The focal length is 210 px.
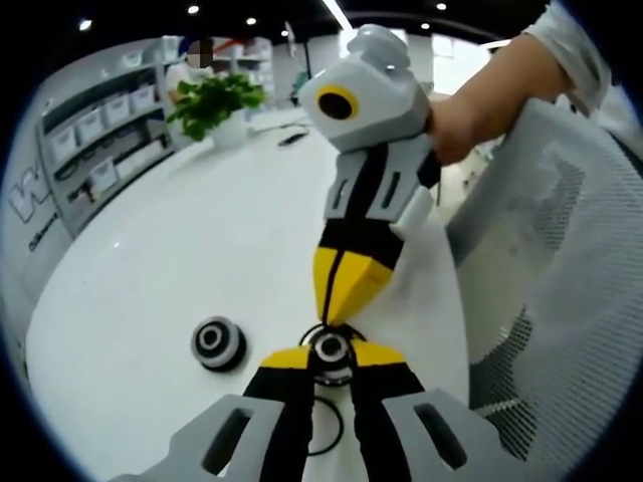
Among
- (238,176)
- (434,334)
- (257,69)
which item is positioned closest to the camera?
(434,334)

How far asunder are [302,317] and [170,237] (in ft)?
0.845

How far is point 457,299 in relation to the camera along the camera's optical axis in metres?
0.156

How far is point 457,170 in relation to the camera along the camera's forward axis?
2.140 metres

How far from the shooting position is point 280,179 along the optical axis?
1.173 feet

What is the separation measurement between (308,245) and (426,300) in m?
0.127

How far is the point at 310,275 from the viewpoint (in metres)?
0.191

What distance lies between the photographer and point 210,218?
0.288m

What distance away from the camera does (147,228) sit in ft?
0.988

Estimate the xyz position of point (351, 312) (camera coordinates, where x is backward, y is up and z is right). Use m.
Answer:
(-0.122, -0.038, 0.013)

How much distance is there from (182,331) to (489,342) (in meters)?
1.287

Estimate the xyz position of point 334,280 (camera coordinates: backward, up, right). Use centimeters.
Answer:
(-12.3, -1.9, 0.3)

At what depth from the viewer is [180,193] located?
397 millimetres

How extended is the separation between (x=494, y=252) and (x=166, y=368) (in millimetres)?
1813

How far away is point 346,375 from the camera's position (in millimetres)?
112

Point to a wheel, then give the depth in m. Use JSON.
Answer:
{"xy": [331, 346], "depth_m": 0.125}

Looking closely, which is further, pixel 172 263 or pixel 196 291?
pixel 172 263

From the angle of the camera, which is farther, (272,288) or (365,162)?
(272,288)
